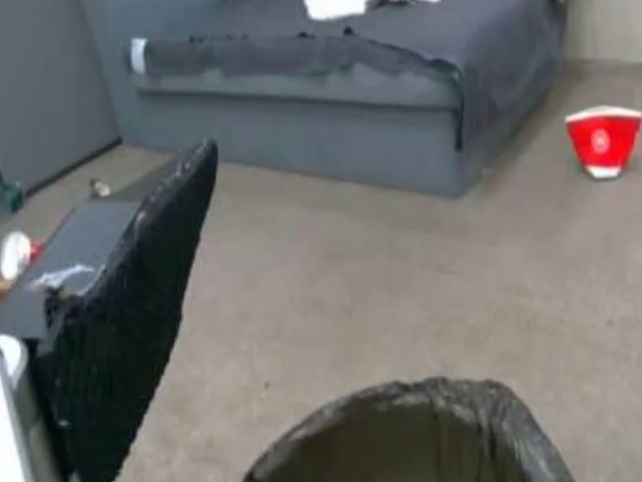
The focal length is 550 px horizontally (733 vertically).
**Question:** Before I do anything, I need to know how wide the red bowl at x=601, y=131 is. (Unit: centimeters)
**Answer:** Probably around 12.3 cm.

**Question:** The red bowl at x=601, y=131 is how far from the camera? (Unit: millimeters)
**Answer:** Estimated at 1141 mm.

